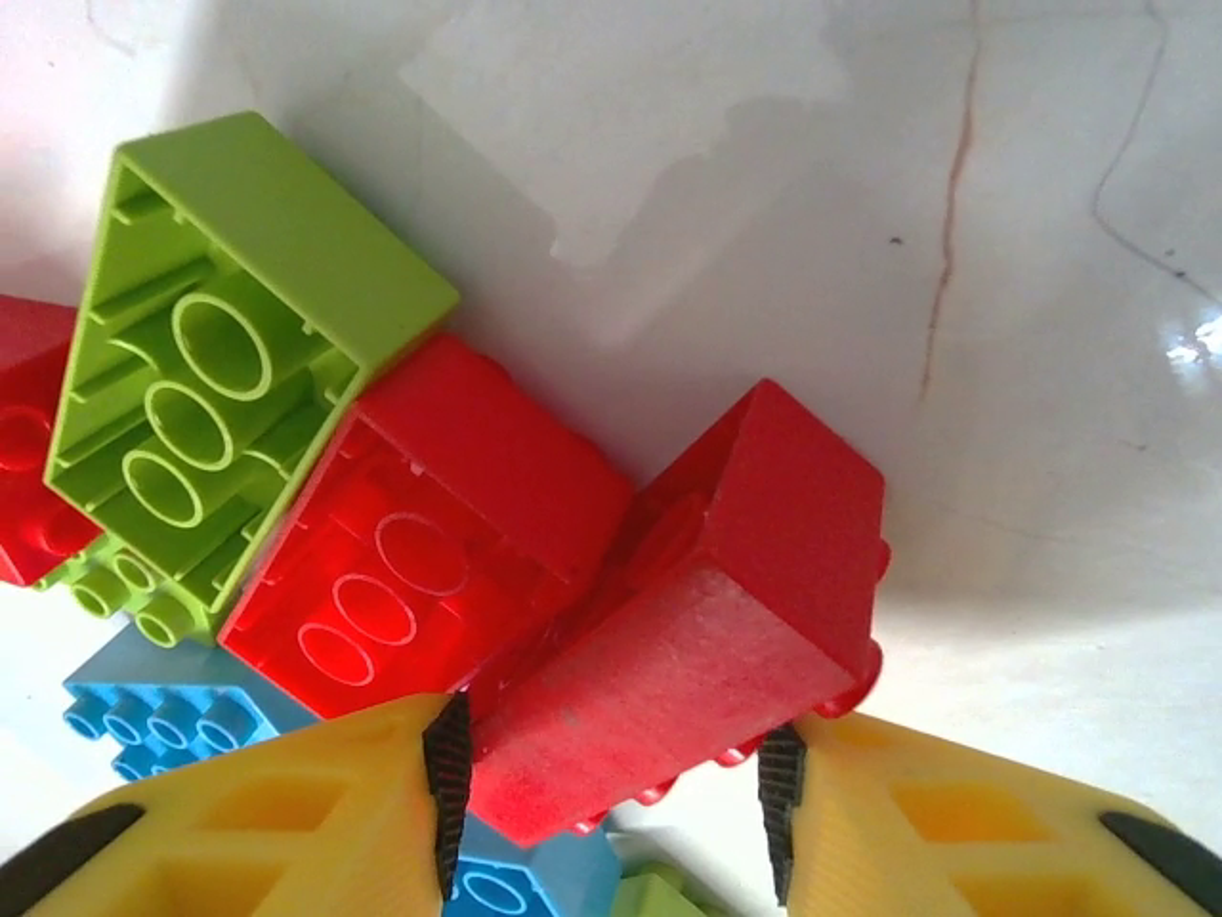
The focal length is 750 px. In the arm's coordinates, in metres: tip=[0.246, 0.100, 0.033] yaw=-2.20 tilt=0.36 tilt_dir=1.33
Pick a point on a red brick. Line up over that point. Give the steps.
Red brick: pixel (667, 633)
Where the gripper would land: (618, 726)
Gap right in the image ≈ 0.007 m
Gap up in the image ≈ 0.029 m
Image right, in the arm's axes = (cos(yaw), sin(yaw)) = (cos(-2.20), sin(-2.20)) = (-0.589, -0.808)
Image up, in the arm's axes = (-sin(yaw), cos(yaw)) = (0.808, -0.589)
Move = gap right × image right + gap up × image up = 0.007 × (-0.589, -0.808) + 0.029 × (0.808, -0.589) = (0.019, -0.023) m
New position = tip + move = (0.246, 0.100) + (0.019, -0.023) = (0.265, 0.077) m
Length of the move = √(0.019² + (-0.023)²) = 0.030 m
Lined up to begin with (within 0.02 m)? 0.030 ≥ 0.02, so no
